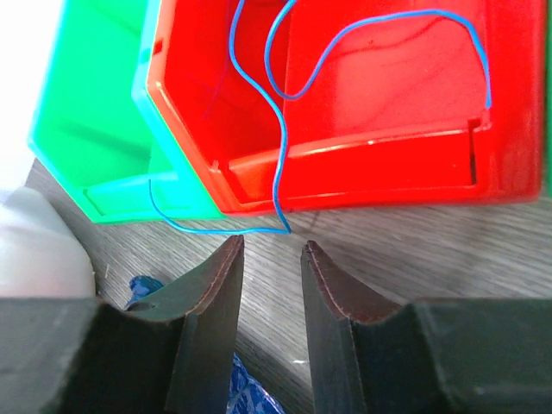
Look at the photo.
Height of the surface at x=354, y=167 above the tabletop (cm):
4.4
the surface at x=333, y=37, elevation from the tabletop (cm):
0.0
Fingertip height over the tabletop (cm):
2.0
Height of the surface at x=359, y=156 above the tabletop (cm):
4.7
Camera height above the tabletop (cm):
14.2
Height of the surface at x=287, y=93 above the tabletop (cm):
0.0
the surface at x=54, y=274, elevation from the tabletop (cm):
3.7
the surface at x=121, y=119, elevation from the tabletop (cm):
2.6
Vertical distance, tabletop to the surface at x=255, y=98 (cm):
2.5
